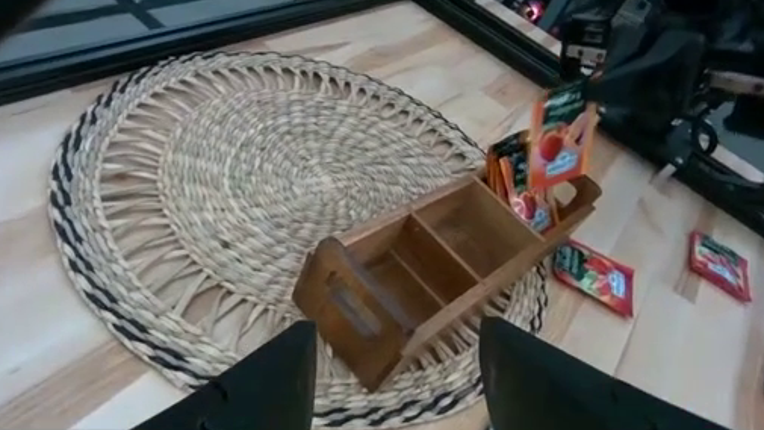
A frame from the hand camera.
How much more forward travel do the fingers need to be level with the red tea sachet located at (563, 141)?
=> Projected onto the approach axis, the distance from the fingertips to the red tea sachet located at (563, 141) comes to 25.9 cm.
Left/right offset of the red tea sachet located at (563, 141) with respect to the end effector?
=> The left/right displacement of the red tea sachet located at (563, 141) relative to the tool tip is 13.6 cm to the right.
